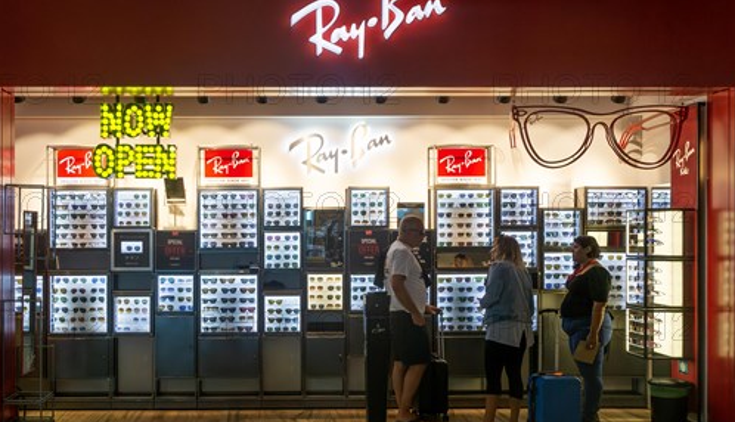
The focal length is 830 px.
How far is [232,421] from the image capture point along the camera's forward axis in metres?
7.73

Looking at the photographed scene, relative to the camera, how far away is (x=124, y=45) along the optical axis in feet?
21.0

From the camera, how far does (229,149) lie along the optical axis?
27.6ft

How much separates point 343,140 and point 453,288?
6.41 ft

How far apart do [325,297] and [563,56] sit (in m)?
3.31

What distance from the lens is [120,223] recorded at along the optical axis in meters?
8.21

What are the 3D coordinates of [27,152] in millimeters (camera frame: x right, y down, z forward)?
(-3552, -609, 8589)

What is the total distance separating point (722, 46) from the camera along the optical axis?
6.72 metres

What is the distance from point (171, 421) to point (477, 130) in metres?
4.30

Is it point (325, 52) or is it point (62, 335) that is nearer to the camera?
point (325, 52)

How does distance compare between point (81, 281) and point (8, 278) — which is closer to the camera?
point (8, 278)

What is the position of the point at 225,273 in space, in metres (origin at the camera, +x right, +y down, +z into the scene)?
(-1.42, 0.62, 8.26)

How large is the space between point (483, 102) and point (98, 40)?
4.13 metres

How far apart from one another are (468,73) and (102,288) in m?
4.21

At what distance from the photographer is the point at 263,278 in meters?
8.47

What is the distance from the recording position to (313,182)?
8868 millimetres

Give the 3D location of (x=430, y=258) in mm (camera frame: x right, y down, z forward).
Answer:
(621, 476, 8290)

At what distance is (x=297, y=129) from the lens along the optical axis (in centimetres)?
882

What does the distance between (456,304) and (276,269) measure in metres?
1.84

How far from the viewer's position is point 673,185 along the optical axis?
7.69m
